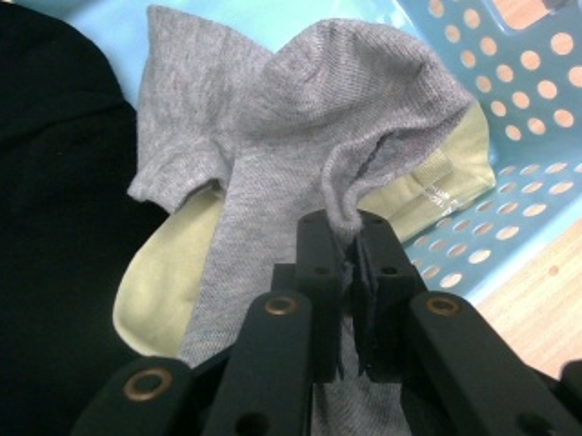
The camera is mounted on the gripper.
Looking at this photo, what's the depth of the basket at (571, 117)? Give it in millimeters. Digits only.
168
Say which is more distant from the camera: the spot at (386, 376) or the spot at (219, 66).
spot at (219, 66)
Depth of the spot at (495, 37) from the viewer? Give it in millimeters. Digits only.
176
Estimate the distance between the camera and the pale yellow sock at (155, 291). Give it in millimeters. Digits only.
187
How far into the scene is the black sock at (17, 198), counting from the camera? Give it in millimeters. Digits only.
172
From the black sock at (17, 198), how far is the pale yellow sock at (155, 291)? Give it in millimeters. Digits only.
71
